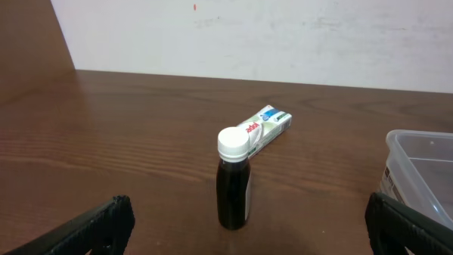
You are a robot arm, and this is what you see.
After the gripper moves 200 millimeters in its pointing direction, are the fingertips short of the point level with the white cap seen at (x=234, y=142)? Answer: no
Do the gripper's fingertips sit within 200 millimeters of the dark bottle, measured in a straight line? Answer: yes
